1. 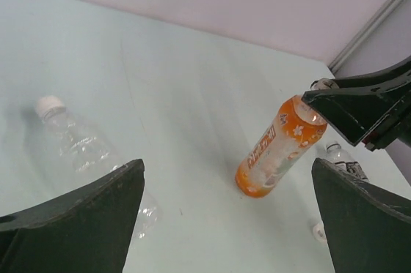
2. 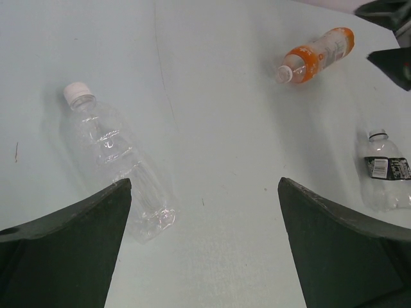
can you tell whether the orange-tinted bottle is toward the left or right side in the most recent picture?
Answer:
right
